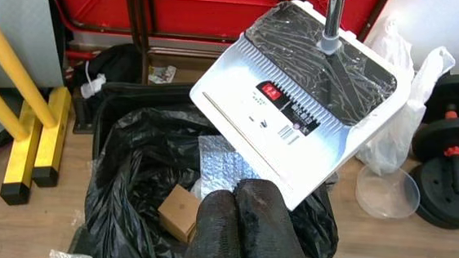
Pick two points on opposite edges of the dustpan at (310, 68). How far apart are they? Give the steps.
Real size ≈ 25.2 cm
Edge pixels: (261, 16), (373, 135)
Apparent size = √((373 − 261)² + (135 − 16)²) = 163 px
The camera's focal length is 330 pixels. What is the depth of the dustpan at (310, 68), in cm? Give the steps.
Distance = focal length × real size ÷ apparent size = 330 × 25.2 ÷ 163 = 51.0 cm
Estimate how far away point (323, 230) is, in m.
0.680
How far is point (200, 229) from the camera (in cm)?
7.3
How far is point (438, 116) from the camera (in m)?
1.064
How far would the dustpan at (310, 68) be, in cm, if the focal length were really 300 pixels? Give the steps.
Distance = focal length × real size ÷ apparent size = 300 × 25.2 ÷ 163 = 46.4 cm
